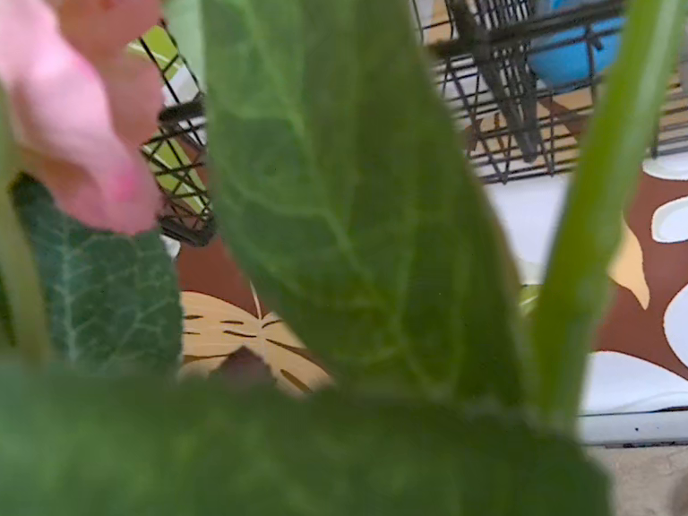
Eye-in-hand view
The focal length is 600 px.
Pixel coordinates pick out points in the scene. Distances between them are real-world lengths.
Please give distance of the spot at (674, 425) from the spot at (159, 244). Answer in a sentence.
I'd say 39.8 cm.
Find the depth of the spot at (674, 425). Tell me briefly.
Roughly 38.3 cm from the viewpoint.
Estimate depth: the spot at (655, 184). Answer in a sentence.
I'd estimate 30.3 cm.
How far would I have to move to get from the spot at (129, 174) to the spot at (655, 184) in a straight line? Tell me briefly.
roughly 29.7 cm
